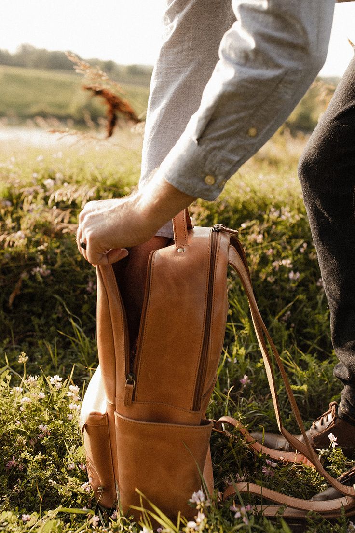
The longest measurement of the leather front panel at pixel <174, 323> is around 284 mm.
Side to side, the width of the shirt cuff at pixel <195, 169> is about 93 mm.
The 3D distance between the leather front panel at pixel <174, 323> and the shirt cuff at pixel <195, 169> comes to 275 mm.
